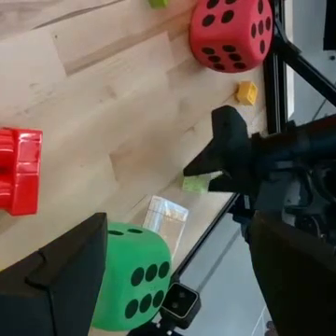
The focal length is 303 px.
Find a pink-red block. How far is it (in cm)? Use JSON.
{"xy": [9, 170], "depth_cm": 21.5}
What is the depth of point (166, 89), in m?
0.375
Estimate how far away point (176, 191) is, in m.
0.426
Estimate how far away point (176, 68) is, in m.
0.383
